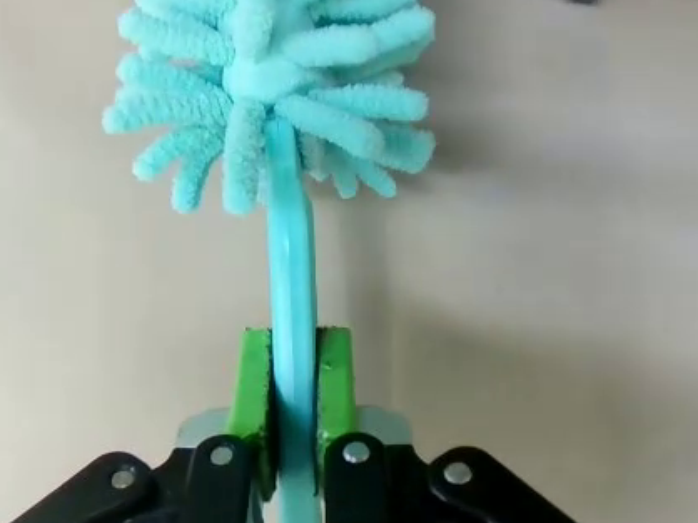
[request] How far is the surface at (438, 371) located from the surface at (316, 497), in m?
[reply] 0.087
[request] Which is farther away in this picture, the surface at (97, 253) or the surface at (271, 368)?
[reply] surface at (97, 253)
[request] Work out how far the surface at (550, 304) is from the surface at (97, 253). Use m.
[reply] 0.180
[request] What distance separates the surface at (550, 304) from the camera, in m?
[reply] 0.189
